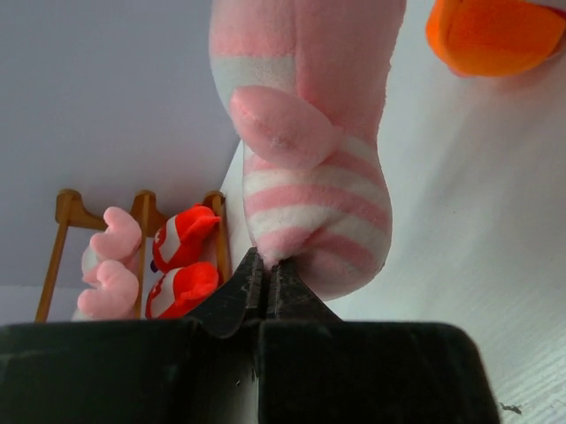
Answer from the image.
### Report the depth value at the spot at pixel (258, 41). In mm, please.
119 millimetres.

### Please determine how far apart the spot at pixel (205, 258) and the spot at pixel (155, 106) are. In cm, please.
30.9 centimetres.

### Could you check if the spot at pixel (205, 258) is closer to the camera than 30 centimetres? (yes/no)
No.

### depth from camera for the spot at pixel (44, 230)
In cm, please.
69.8 centimetres.

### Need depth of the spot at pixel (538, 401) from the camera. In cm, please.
20.5 centimetres.

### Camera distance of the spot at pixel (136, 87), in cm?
59.9 centimetres.

